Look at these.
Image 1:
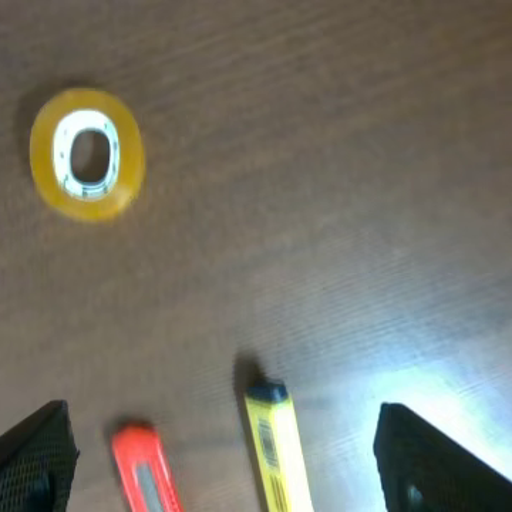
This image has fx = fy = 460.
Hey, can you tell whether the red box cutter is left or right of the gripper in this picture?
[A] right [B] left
[B]

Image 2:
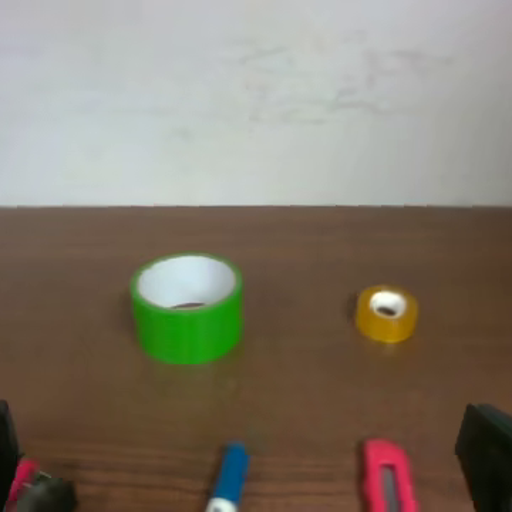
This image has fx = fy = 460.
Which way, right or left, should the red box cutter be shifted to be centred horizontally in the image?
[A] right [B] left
[B]

